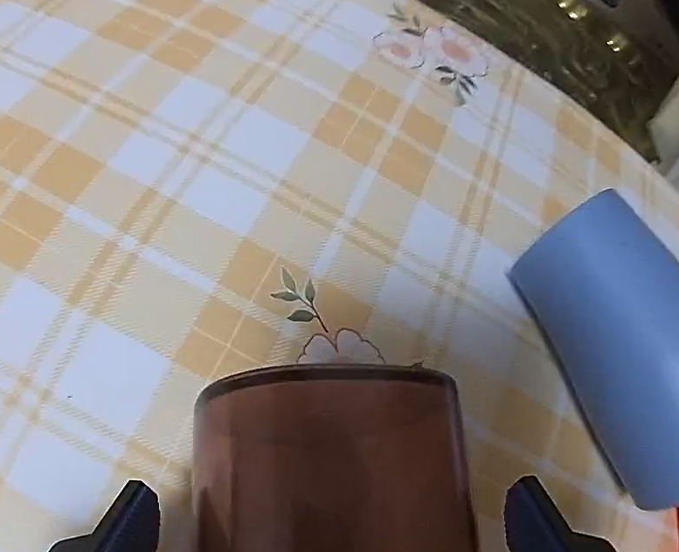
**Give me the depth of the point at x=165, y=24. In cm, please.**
Around 20.9 cm.

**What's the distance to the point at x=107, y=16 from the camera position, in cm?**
Approximately 20.2 cm.

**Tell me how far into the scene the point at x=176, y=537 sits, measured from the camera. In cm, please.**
Close to 12.9 cm.

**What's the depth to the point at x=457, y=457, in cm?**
It's 9.7 cm away.

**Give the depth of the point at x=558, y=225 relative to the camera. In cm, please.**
17.2 cm from the camera.

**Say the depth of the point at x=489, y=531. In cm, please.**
Around 15.9 cm.

